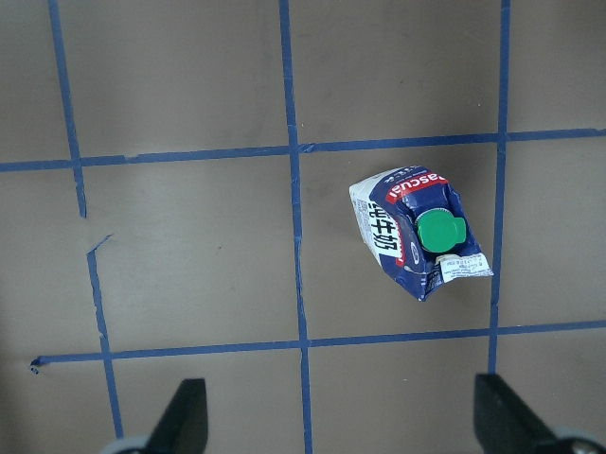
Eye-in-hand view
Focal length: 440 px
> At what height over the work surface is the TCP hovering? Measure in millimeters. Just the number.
360
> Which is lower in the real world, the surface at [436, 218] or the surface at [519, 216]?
surface at [519, 216]
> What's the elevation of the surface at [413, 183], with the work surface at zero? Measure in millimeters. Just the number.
159
